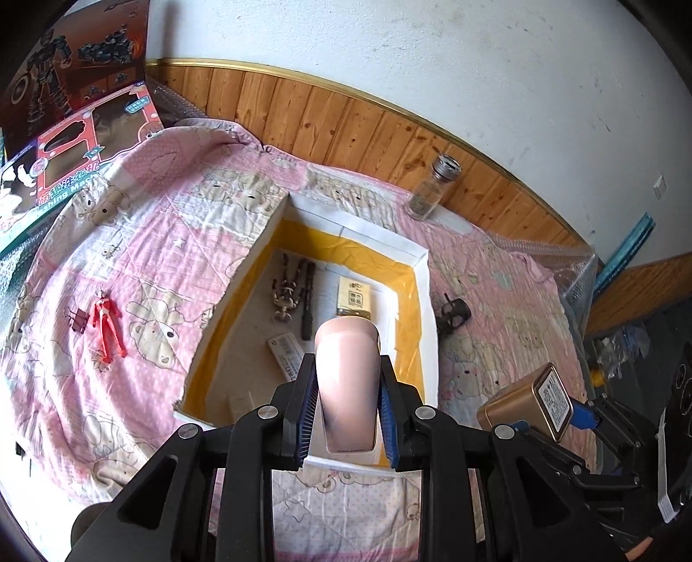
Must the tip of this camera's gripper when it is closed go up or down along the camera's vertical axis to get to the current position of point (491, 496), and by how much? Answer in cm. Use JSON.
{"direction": "down", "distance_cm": 2.2}

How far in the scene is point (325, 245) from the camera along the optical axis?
1.253 feet

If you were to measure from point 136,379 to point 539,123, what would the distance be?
3.027 ft

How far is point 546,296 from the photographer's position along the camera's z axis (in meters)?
0.696

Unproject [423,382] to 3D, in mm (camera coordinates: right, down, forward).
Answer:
(84, 97, 265)

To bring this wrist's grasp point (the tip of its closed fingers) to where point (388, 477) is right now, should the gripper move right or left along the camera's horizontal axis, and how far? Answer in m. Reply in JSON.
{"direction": "right", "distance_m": 0.053}

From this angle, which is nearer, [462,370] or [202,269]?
[202,269]

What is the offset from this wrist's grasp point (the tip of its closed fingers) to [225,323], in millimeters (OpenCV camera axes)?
(-123, -3, 123)

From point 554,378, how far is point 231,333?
1.077 ft

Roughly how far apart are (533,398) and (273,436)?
14.5 centimetres

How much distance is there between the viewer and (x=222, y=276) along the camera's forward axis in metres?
0.348

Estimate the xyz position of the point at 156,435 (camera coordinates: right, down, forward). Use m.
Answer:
(-0.203, 0.154, 0.201)

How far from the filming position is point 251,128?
1.769 ft

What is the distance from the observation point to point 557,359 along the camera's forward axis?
53.4cm

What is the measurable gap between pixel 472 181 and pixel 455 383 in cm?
51.9

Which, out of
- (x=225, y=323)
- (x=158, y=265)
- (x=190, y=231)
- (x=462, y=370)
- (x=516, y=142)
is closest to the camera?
(x=225, y=323)

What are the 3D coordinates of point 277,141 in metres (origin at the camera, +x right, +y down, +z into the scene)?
(-0.168, -0.376, 0.571)

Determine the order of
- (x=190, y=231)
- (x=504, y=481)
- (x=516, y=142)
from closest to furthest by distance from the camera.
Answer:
1. (x=504, y=481)
2. (x=190, y=231)
3. (x=516, y=142)

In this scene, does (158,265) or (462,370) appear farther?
(462,370)

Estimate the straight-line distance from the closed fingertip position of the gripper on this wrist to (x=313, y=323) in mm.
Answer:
231

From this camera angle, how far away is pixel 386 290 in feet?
1.390

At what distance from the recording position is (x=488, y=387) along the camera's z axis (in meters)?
0.403

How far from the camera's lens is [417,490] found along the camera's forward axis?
261 mm

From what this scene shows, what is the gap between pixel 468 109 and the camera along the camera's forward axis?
18.07 inches

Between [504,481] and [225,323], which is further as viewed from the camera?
[225,323]

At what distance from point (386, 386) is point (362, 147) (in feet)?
2.017

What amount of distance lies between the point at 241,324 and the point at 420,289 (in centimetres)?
23.9
